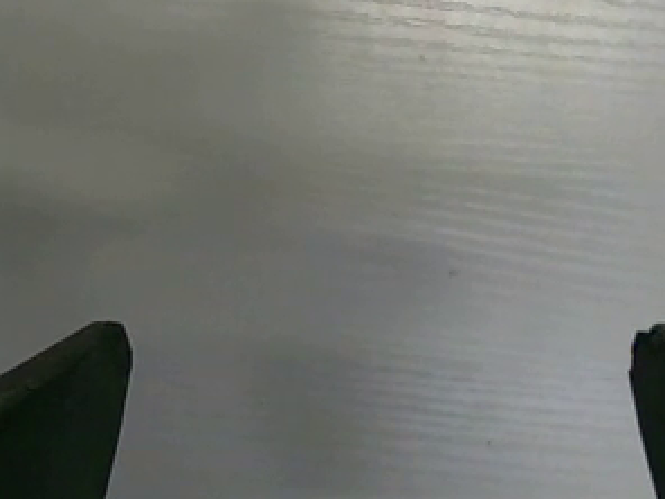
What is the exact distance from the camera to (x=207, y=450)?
22.2 centimetres

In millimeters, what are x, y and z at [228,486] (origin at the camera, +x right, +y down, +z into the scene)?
(-26, 59, 224)

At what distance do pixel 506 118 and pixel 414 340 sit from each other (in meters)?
0.059

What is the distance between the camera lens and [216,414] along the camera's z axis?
22.0 centimetres

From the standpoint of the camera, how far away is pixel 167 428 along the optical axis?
0.720ft

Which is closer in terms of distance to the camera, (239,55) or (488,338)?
(239,55)

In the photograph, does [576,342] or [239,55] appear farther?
[576,342]

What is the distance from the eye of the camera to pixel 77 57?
0.197 m

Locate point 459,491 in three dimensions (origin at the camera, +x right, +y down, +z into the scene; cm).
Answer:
(3.3, 6.2, 23.0)

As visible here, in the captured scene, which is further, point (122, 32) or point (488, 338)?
point (488, 338)

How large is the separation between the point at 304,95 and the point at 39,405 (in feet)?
0.355

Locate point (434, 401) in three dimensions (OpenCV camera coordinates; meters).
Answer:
(0.026, 0.038, 0.223)

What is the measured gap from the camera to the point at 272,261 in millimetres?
211

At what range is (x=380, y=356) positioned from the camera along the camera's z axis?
21.9 cm

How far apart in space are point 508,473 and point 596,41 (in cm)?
11.2

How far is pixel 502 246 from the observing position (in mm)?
215

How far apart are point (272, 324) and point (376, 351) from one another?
0.086 feet

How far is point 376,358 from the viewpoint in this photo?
0.720 ft

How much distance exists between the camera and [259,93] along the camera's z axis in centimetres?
20.2

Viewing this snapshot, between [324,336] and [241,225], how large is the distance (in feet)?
0.111

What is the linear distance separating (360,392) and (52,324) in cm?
7.5
